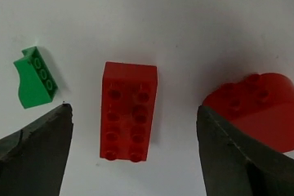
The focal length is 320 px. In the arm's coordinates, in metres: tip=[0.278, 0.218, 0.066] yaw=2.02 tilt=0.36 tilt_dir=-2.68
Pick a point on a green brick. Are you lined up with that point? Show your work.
Green brick: at (36, 79)
Where the gripper would land: (137, 58)
Gap right in the picture ≈ -0.059 m
Gap up in the picture ≈ -0.006 m
Picture right, in the arm's axes = (cos(yaw), sin(yaw)) = (cos(2.02), sin(2.02)) = (-0.434, 0.901)
Picture up, in the arm's axes = (-sin(yaw), cos(yaw)) = (-0.901, -0.434)
Move = gap right × picture right + gap up × picture up = -0.059 × (-0.434, 0.901) + (-0.006) × (-0.901, -0.434) = (0.031, -0.051) m
New position = tip + move = (0.278, 0.218) + (0.031, -0.051) = (0.309, 0.167) m
Length of the move = √(0.031² + (-0.051)²) = 0.060 m
Lined up (within 0.02 m)? 0.060 ≥ 0.02, so no
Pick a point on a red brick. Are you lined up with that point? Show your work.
Red brick: at (128, 111)
Where the gripper would land: (137, 58)
Gap right in the picture ≈ -0.005 m
Gap up in the picture ≈ -0.026 m
Picture right, in the arm's axes = (cos(yaw), sin(yaw)) = (cos(2.02), sin(2.02)) = (-0.434, 0.901)
Picture up, in the arm's axes = (-sin(yaw), cos(yaw)) = (-0.901, -0.434)
Move = gap right × picture right + gap up × picture up = -0.005 × (-0.434, 0.901) + (-0.026) × (-0.901, -0.434) = (0.026, 0.007) m
New position = tip + move = (0.278, 0.218) + (0.026, 0.007) = (0.304, 0.225) m
Length of the move = √(0.026² + 0.007²) = 0.027 m
Lined up (within 0.02 m)? 0.027 ≥ 0.02, so no
